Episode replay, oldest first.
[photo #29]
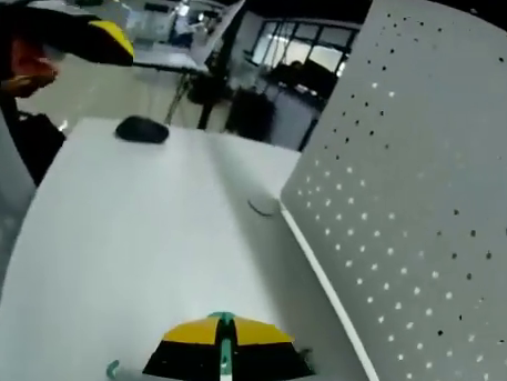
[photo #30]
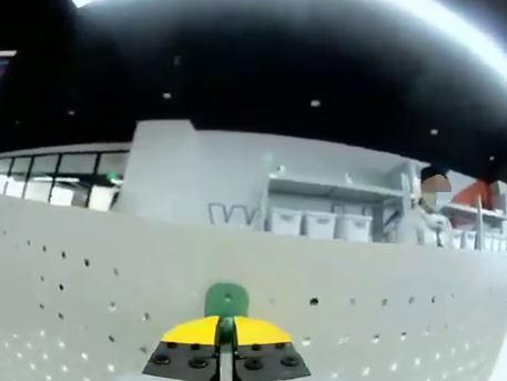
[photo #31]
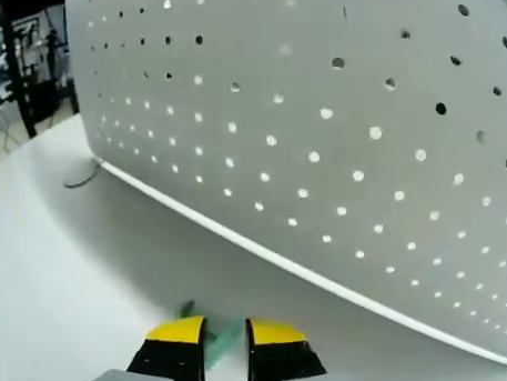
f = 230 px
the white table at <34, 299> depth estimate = 0.115 metres
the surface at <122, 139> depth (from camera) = 0.203 metres
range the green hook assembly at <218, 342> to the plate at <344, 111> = 0.148 metres
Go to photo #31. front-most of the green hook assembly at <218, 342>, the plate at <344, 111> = the plate
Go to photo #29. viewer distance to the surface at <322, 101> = 2.629 metres
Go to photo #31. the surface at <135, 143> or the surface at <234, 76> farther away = the surface at <135, 143>
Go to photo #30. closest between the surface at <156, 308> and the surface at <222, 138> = the surface at <156, 308>
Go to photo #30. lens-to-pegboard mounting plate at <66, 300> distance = 0.120 metres
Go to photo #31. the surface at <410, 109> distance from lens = 0.084 metres
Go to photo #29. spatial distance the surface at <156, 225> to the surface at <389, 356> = 0.301 metres
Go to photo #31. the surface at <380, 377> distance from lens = 0.115 metres
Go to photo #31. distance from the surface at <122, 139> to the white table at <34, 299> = 0.174 metres
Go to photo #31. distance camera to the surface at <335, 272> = 0.162 metres
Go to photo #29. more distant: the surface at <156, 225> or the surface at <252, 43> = the surface at <252, 43>
